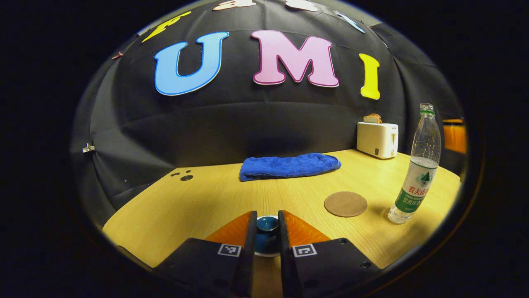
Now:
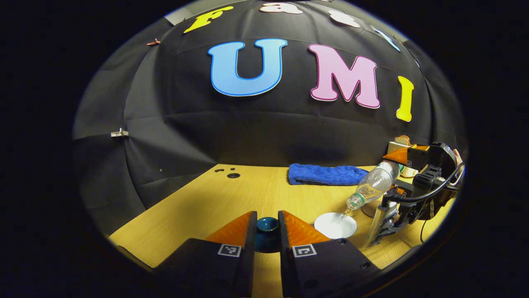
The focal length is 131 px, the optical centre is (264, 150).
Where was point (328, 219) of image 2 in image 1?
hidden
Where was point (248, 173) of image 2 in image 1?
[201, 174]
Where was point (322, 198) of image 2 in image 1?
[275, 194]
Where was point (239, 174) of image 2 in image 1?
[192, 176]
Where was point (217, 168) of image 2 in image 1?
[173, 172]
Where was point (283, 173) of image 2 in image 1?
[237, 169]
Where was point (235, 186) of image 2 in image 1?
[185, 189]
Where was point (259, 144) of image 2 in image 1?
[208, 141]
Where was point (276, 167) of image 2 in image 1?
[233, 163]
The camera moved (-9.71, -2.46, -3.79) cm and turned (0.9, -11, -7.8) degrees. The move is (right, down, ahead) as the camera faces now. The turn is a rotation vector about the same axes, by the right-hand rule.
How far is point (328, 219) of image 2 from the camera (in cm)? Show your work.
Match in image 1: hidden, so can't triangulate
Estimated depth ~ 18.4 cm
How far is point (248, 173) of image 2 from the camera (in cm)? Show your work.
Match in image 1: (201, 174)
Lens distortion: too large to triangulate
Estimated depth ~ 53.2 cm
